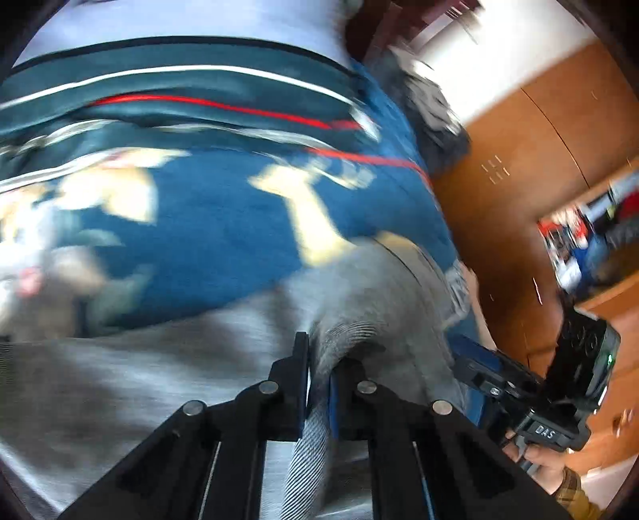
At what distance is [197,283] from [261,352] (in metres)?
0.060

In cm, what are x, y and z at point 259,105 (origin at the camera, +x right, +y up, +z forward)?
(-5.3, 15.9, 18.8)

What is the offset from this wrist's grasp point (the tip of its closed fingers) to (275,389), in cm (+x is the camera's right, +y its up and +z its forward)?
(-1.3, -0.4, -5.5)

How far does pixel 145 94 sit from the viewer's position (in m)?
0.129

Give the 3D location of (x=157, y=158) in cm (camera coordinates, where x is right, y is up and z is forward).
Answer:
(-12.4, 9.0, 14.7)

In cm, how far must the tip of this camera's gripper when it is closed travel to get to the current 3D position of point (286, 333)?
3.0

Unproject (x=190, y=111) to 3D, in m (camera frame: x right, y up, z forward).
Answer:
(-0.109, 0.140, 0.159)

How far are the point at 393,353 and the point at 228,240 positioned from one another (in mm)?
164

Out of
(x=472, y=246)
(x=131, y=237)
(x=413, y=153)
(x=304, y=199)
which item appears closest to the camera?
(x=131, y=237)

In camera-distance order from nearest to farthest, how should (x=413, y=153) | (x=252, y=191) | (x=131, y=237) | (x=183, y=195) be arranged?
1. (x=131, y=237)
2. (x=183, y=195)
3. (x=252, y=191)
4. (x=413, y=153)

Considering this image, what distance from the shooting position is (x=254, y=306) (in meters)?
0.157

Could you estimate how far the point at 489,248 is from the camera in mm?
1116

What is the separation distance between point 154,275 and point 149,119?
0.138 metres

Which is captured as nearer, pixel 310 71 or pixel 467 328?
pixel 310 71

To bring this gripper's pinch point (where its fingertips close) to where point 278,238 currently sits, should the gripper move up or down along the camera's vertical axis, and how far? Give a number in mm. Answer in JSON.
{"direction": "up", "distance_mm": 62}

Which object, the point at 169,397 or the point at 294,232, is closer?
the point at 169,397

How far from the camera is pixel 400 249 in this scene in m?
0.253

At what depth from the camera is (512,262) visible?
3.297 feet

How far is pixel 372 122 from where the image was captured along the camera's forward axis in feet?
0.997

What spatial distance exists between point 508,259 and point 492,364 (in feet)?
4.203

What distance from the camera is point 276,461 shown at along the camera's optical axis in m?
0.110

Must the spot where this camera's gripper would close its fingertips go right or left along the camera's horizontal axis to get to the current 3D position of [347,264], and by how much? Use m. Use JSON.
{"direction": "right", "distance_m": 0.027}

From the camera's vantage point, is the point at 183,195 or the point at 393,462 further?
the point at 183,195

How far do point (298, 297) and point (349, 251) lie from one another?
6.9 cm

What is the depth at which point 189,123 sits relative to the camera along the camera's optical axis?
0.533 ft

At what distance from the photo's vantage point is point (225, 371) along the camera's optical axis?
0.122 meters

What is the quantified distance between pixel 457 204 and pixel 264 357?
1450 mm
